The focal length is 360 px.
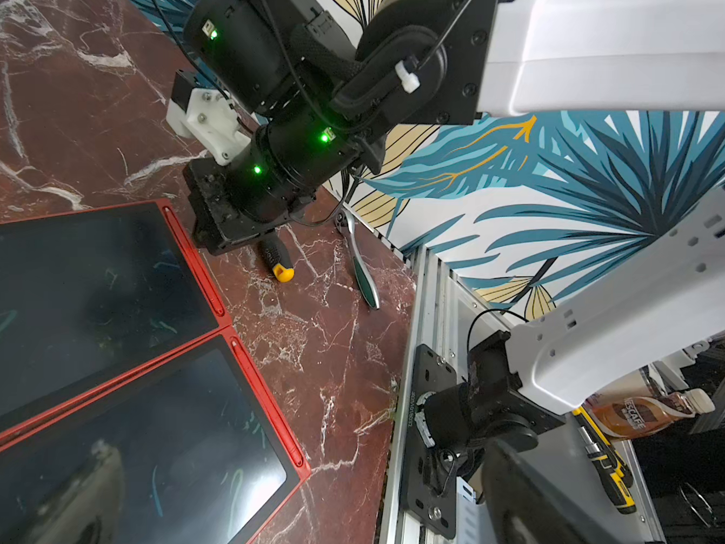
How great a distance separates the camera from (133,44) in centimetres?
42.5

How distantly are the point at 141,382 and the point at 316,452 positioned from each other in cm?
17.1

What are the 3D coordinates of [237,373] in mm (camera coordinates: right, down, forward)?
(-116, 87, 323)

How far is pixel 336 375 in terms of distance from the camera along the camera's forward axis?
0.409m

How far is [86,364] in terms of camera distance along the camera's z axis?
24.1cm

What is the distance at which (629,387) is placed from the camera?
742 mm

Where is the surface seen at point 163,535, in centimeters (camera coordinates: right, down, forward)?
(-13.4, 16.6, 23.3)

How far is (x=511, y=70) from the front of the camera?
191mm

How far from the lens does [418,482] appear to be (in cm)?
40.7

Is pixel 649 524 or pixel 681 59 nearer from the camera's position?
pixel 681 59

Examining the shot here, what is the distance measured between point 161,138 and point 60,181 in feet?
0.432

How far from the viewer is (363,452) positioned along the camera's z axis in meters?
0.387

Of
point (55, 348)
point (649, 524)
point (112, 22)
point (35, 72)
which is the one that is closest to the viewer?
point (55, 348)

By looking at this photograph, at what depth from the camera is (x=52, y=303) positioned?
0.785ft

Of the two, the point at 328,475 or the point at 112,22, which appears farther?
the point at 112,22

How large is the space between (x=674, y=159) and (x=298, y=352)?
543mm

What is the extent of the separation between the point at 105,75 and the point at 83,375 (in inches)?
12.98

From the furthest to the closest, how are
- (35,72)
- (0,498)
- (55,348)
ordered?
(35,72) → (55,348) → (0,498)

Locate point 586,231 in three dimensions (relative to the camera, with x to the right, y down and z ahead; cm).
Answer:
(33.9, -6.2, 63.0)

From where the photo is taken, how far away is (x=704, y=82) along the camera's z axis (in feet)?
0.643

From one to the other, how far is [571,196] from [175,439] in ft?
1.980

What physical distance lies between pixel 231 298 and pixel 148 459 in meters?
0.153
